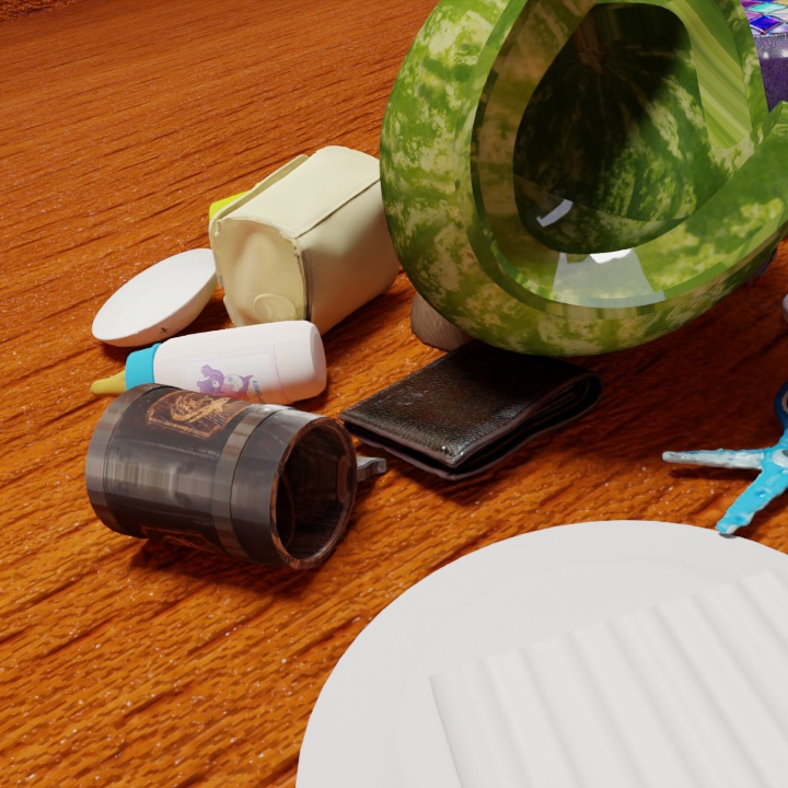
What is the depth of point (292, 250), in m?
0.63
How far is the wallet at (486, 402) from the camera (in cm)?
56.4
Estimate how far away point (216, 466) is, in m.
0.47
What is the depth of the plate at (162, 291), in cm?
73.2
